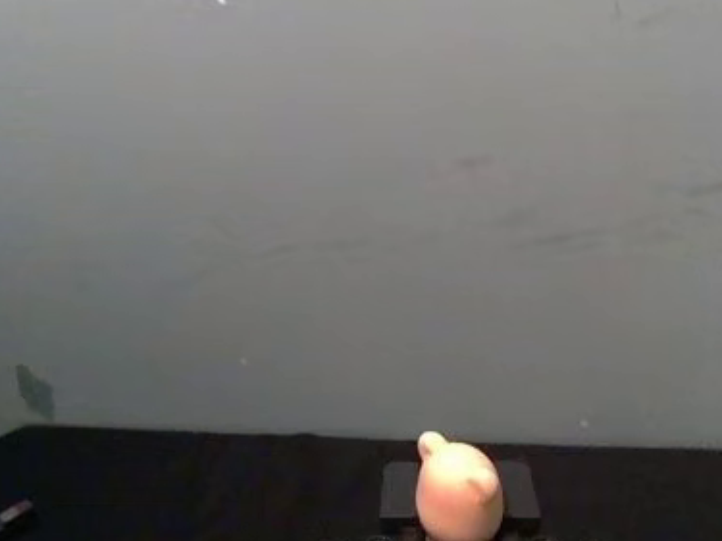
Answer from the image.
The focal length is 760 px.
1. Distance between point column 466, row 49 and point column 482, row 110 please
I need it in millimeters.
Roughly 36 mm in a straight line.
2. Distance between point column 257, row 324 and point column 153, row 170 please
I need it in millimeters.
Roughly 146 mm in a straight line.
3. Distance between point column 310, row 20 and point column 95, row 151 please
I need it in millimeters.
Roughly 239 mm in a straight line.
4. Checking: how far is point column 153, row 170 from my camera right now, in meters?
0.584 m.
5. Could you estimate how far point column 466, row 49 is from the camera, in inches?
Close to 16.3 in.
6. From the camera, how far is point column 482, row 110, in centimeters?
Roughly 42.9 cm.
